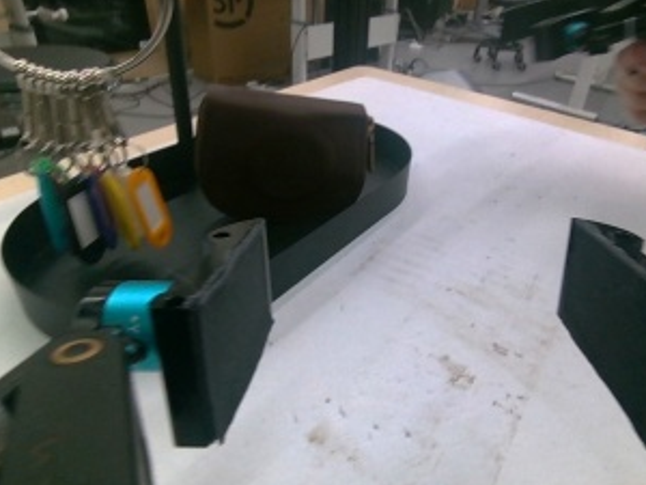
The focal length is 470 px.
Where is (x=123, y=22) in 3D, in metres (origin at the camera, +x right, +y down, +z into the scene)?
(-1.002, -1.118, 2.499)

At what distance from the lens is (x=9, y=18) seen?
1581 mm

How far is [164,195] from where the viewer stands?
358mm

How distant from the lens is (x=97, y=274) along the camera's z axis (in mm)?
286

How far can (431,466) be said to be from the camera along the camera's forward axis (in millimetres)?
187

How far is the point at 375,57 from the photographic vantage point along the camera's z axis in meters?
2.745

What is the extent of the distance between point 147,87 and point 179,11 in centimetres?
242.3

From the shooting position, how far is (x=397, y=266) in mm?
298

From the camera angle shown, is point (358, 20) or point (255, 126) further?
point (358, 20)

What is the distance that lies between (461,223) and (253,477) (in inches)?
9.04

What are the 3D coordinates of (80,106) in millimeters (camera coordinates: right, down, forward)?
(-113, -64, 233)

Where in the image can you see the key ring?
(59, 31)

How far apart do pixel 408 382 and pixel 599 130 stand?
1.554 ft

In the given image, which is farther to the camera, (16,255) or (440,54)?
(440,54)

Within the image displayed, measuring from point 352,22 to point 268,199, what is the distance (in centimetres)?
117.9

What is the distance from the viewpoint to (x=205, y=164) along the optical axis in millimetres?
300

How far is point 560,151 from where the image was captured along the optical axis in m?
0.458

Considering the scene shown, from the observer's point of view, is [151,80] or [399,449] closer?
[399,449]
